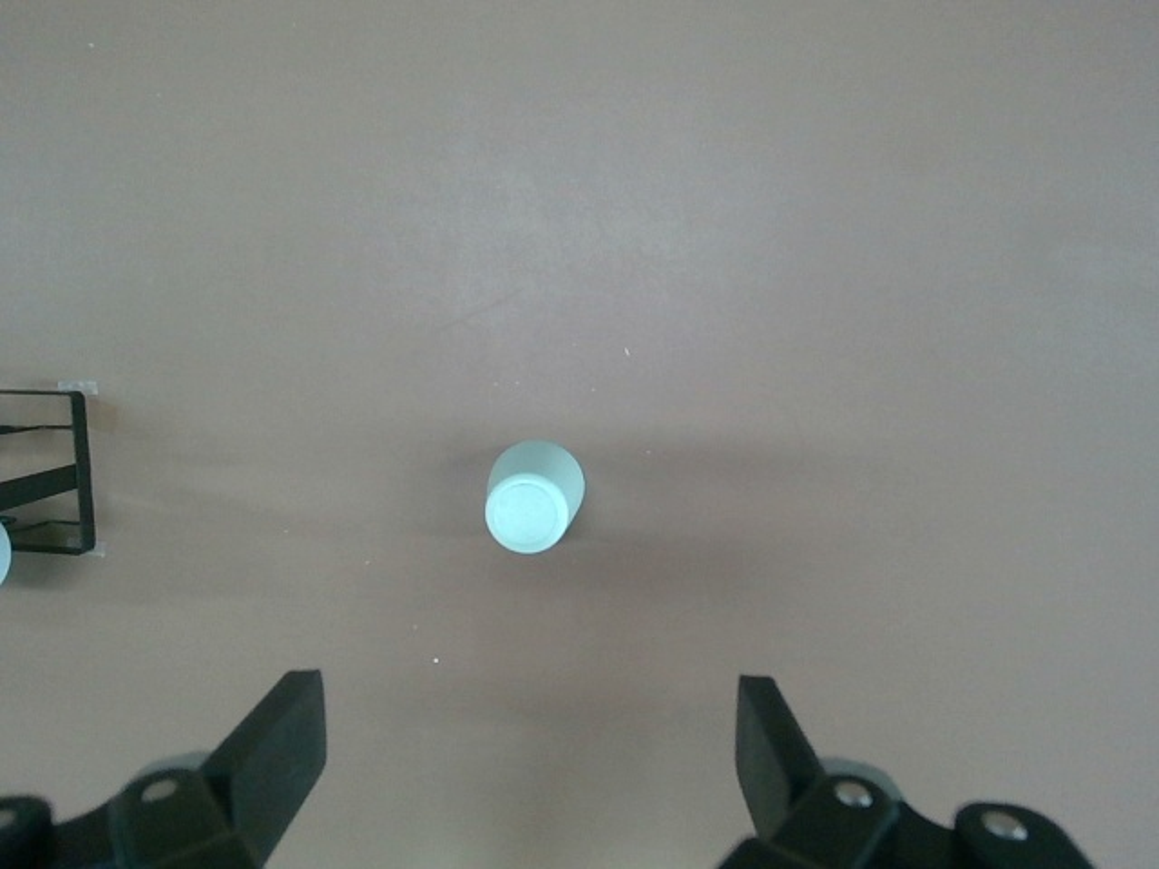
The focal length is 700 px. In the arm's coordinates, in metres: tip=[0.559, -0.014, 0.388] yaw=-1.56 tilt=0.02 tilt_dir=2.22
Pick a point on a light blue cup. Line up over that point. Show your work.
Light blue cup: pixel (536, 478)
Where the gripper would land: (575, 447)
Gap right in the picture ≈ -0.024 m
Gap up in the picture ≈ -0.009 m
Picture right, in the arm's axes = (cos(yaw), sin(yaw)) = (cos(-1.56), sin(-1.56)) = (0.011, -1.000)
Picture up, in the arm's axes = (-sin(yaw), cos(yaw)) = (1.000, 0.011)
Move = gap right × picture right + gap up × picture up = -0.024 × (0.011, -1.000) + (-0.009) × (1.000, 0.011) = (-0.009, 0.024) m
Target = tip + move = (0.559, -0.014) + (-0.009, 0.024) = (0.550, 0.010) m
Length of the move = √((-0.009)² + 0.024²) = 0.026 m
Already lined up (within 0.02 m)? 0.026 ≥ 0.02, so no
